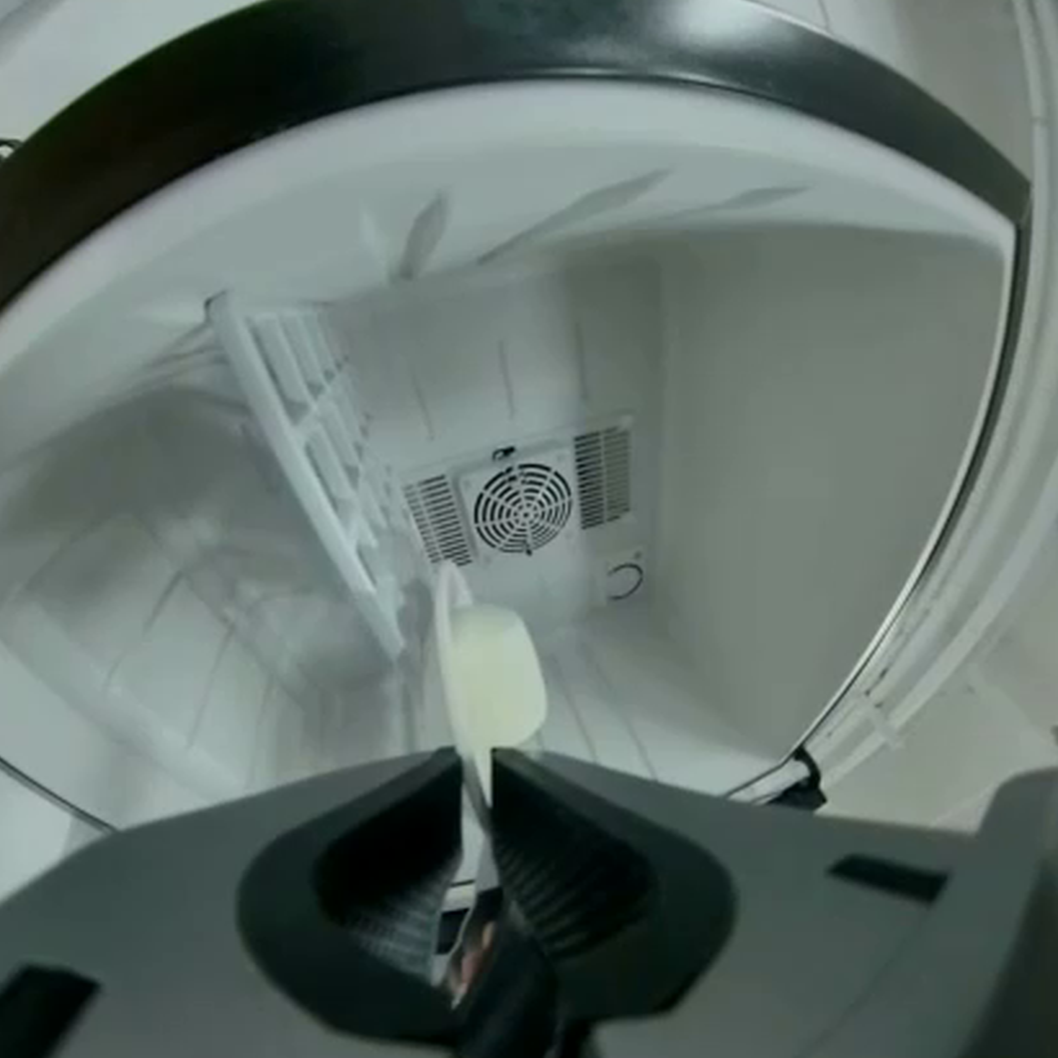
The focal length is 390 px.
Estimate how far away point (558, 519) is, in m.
0.311
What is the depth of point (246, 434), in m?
0.228
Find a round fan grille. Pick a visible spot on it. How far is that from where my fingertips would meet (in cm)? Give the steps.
Where the fingertips would meet: pixel (509, 737), depth ≈ 11.0 cm
Round fan grille: pixel (525, 501), depth ≈ 29.2 cm
Ahead = object depth - fingertip depth = 29.2 - 11.0 = 18.2 cm
Right of the fingertips ≈ 2.5 cm
Down from the fingertips ≈ -9.6 cm
Straight-line distance = √(ahead² + right² + down²) = √(18.2² + 2.5² + (-9.6)²) = 20.7 cm
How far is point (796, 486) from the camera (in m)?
0.185
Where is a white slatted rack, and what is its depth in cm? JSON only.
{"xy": [290, 370], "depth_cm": 9.7}
